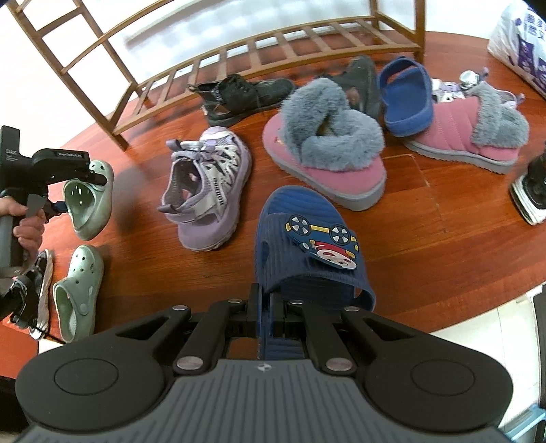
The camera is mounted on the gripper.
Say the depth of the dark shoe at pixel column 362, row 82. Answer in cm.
29.5 cm
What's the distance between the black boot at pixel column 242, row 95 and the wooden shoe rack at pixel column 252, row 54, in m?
0.178 m
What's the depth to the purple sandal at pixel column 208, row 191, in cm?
28.2 cm
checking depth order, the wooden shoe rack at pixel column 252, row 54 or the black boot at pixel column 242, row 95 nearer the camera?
The black boot
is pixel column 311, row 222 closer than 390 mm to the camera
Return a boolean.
True
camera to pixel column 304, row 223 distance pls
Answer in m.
0.154 m
